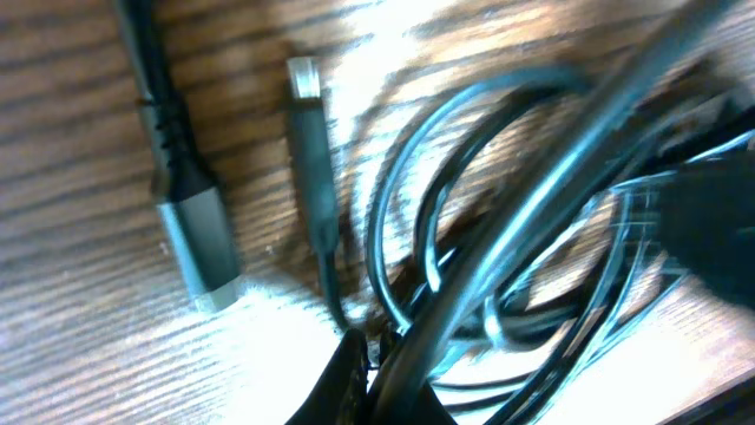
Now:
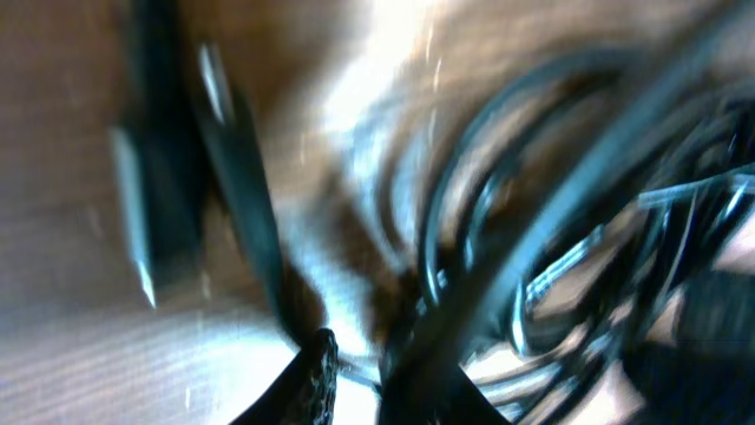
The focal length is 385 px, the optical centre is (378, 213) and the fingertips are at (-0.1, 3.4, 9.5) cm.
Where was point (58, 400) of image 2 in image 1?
[132, 393]
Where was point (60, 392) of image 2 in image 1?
[134, 386]
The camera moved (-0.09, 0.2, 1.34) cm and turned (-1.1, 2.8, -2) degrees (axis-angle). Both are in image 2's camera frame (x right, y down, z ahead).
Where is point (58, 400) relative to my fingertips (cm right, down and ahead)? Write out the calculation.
Match in image 1: (132, 393)
Lens distortion: small
Corrected for the turn = (132, 393) rotated by (1.1, -2.8, 2) degrees = (101, 381)
Shift in x = 101 − 58 = 43 px
Pixels from centre = 101 − 378 = -277 px
Depth = (focal length × move right − pixels from centre × move ahead) ÷ shift = (385 × (-0.09) − (-277) × 1.34) ÷ 43 = (-34.65 − (-371.18)) ÷ 43 = 336.53 ÷ 43 = 7.8 cm
Right of the camera ≈ -6.6 cm
Down from the camera ≈ 3.9 cm
Offset = (right, down, depth) − fingertips = (-6.6, 3.9, 7.8) − (-0.1, 3.4, 9.5) = (-6.5, 0.5, -1.7) cm
If I closed now, would that point be between the fingertips? no
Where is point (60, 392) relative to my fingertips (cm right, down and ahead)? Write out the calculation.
Match in image 1: (134, 386)
Lens distortion: small
Corrected for the turn = (134, 386) rotated by (1.1, -2.8, 2) degrees = (103, 374)
Shift in x = 103 − 60 = 43 px
Pixels from centre = 103 − 378 = -275 px
Depth = (focal length × move right − pixels from centre × move ahead) ÷ shift = (385 × (-0.09) − (-275) × 1.34) ÷ 43 = (-34.65 − (-368.5)) ÷ 43 = 333.85 ÷ 43 = 7.8 cm
Right of the camera = (x − centre x) × depth ÷ focal length = (60 − 378) × 7.8 ÷ 385 = -6.4 cm
Down from the camera = (y − centre y) × depth ÷ focal length = (392 − 213) × 7.8 ÷ 385 = 3.6 cm
Offset = (right, down, depth) − fingertips = (-6.4, 3.6, 7.8) − (-0.1, 3.4, 9.5) = (-6.3, 0.2, -1.7) cm
If I closed now, would that point be between the fingertips? no
